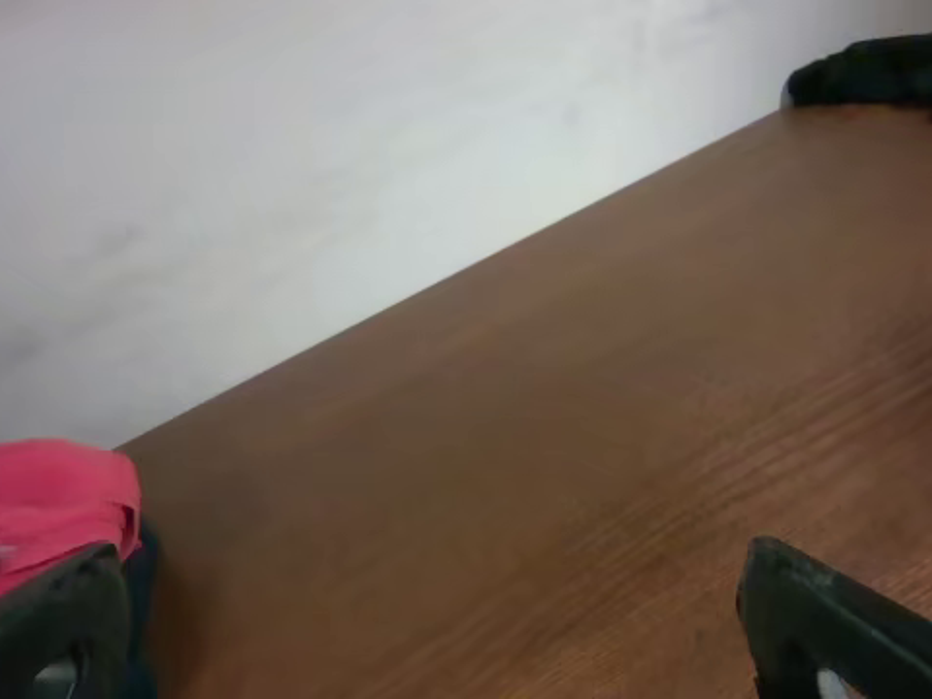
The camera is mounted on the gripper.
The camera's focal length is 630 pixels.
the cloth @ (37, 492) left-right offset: 21.8 cm to the left
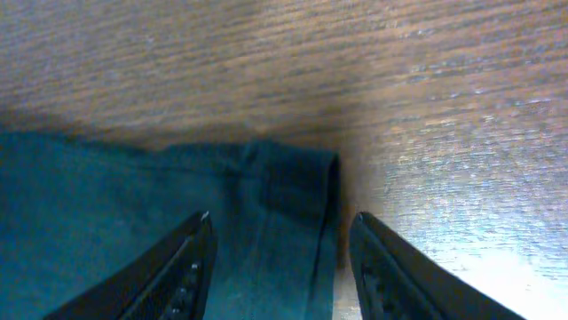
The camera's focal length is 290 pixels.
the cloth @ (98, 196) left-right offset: 7.8 cm to the left
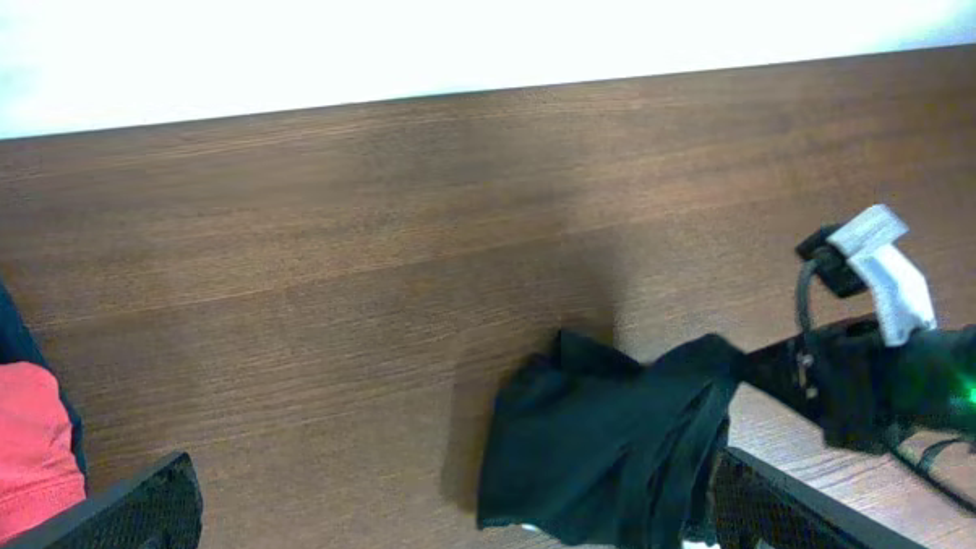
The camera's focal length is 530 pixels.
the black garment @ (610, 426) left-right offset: 11.2 cm to the right
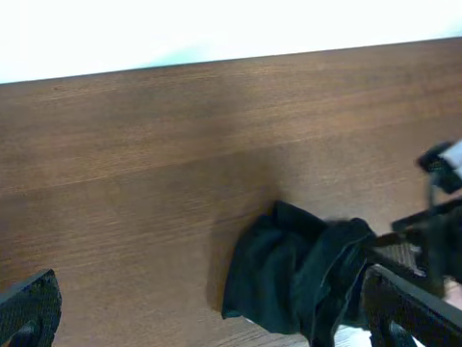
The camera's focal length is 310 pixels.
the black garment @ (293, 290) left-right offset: 9.9 cm to the right
